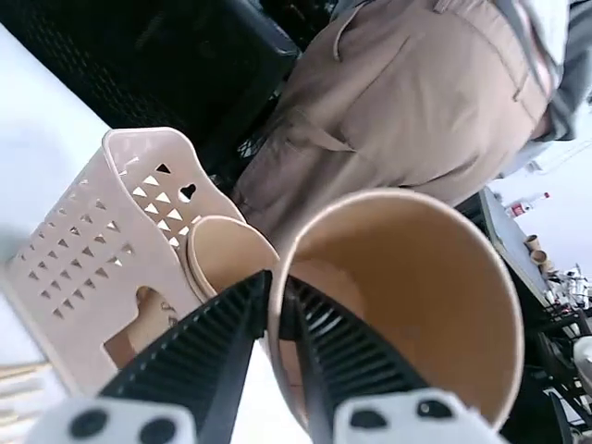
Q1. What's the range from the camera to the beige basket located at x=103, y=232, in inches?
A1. Estimated at 10.0 inches.

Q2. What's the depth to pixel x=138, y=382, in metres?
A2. Maybe 0.084 metres.

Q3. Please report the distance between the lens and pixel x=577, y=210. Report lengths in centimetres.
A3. 239.7 centimetres from the camera.

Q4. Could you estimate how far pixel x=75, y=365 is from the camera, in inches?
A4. That's 12.0 inches.

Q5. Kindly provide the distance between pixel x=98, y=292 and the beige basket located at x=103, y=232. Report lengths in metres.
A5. Estimated: 0.050 metres.

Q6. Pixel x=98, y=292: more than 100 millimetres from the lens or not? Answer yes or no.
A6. yes

